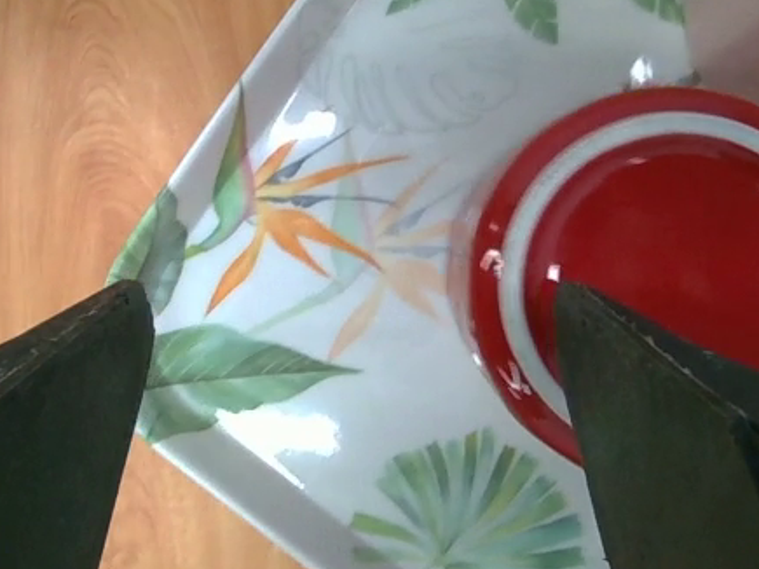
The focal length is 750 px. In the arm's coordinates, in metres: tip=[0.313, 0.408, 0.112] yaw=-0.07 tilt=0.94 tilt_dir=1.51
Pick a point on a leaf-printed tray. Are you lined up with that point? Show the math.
Leaf-printed tray: pixel (484, 13)
Where the gripper would land if lowered straight down: (350, 289)
Error right in the image ≈ 0.043 m
Error up in the image ≈ 0.087 m
Image right, in the arm's axes = (cos(yaw), sin(yaw)) = (cos(-0.07), sin(-0.07)) = (0.998, -0.070)
Image up, in the arm's axes = (-sin(yaw), cos(yaw)) = (0.070, 0.998)
Move = error right × image right + error up × image up = 0.043 × (0.998, -0.070) + 0.087 × (0.070, 0.998) = (0.049, 0.084) m
Goal = tip + move = (0.313, 0.408) + (0.049, 0.084) = (0.362, 0.492) m
Distance to move = √(0.049² + 0.084²) = 0.097 m
Lined up (within 0.02 m)? 0.097 ≥ 0.02, so no
